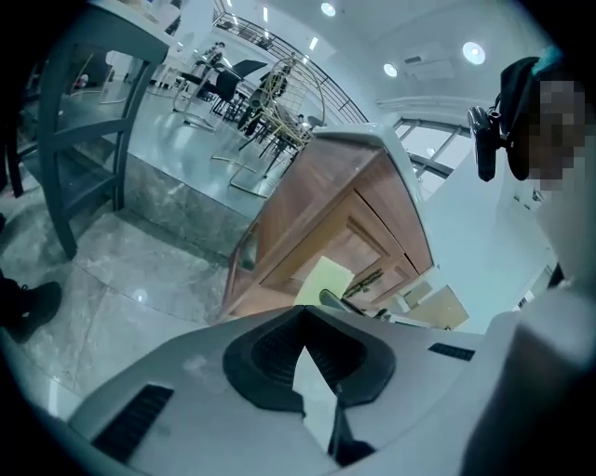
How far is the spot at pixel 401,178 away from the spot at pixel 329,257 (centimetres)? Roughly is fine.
About 20 centimetres.
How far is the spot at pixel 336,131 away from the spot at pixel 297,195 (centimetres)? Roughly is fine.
About 17 centimetres.
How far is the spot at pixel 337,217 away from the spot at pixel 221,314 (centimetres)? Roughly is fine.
About 50 centimetres.
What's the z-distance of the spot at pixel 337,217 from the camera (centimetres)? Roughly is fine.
About 23 centimetres.
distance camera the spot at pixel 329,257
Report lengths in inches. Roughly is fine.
About 12 inches.
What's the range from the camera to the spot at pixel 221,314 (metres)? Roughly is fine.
About 0.42 metres.
